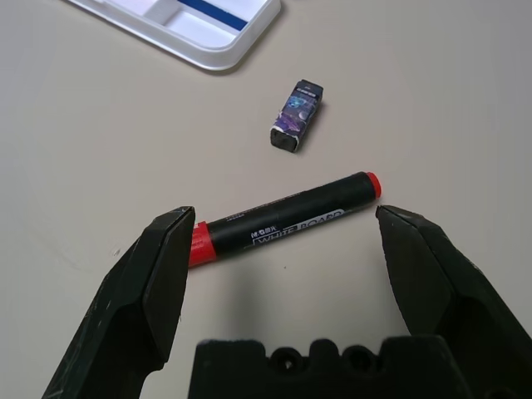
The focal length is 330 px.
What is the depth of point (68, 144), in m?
0.185
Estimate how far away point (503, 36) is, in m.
0.231
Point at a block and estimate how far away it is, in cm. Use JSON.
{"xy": [296, 115], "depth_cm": 18.8}
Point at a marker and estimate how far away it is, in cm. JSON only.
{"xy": [283, 219], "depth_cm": 16.1}
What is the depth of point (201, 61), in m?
0.207
